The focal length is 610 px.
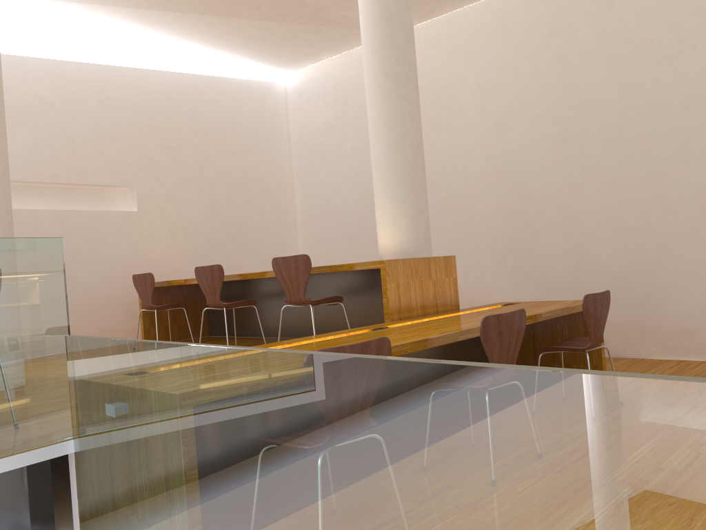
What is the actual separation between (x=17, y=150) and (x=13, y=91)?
0.56m

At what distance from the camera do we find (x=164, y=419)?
1715 millimetres

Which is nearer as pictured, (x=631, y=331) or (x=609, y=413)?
(x=609, y=413)

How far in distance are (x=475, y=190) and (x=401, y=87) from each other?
183 cm

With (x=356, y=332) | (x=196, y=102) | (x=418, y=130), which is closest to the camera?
(x=356, y=332)

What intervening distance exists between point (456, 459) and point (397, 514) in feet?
0.60

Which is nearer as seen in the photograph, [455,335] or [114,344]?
[114,344]

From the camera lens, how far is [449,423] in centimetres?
95

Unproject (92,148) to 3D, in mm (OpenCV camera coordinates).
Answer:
(-2637, -1177, 6196)

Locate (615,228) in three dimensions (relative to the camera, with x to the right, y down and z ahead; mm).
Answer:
(2262, -312, 5273)

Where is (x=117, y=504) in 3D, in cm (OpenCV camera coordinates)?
(-78, 79, 202)

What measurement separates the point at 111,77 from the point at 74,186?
3.99 feet

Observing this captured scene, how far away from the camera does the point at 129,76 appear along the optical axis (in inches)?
257

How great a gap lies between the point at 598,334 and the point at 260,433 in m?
2.72

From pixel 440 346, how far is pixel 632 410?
130 inches

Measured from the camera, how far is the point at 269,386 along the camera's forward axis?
132 centimetres

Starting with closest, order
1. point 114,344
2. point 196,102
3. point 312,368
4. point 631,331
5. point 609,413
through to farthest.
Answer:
point 609,413 → point 312,368 → point 114,344 → point 631,331 → point 196,102

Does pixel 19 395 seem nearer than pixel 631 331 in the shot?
Yes

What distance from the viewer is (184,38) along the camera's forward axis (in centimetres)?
662

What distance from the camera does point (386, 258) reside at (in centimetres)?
478

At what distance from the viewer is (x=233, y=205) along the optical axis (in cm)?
740

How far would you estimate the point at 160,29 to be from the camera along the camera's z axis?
6.34 metres

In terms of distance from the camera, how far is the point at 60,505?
2.75 m
